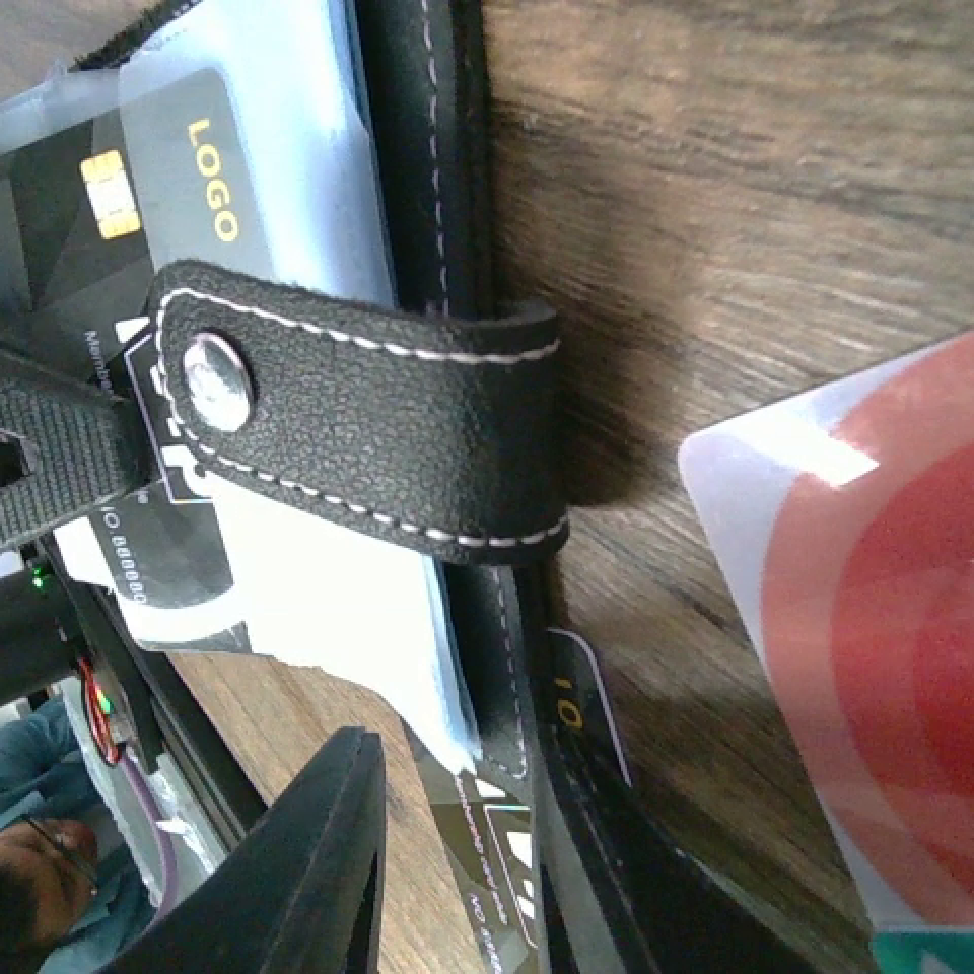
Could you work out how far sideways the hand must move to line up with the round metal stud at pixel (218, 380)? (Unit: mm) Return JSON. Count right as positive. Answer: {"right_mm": -24}
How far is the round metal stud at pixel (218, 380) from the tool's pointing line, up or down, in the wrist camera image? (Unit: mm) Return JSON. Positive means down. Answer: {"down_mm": -48}
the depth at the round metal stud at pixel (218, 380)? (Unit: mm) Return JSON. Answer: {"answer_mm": 77}
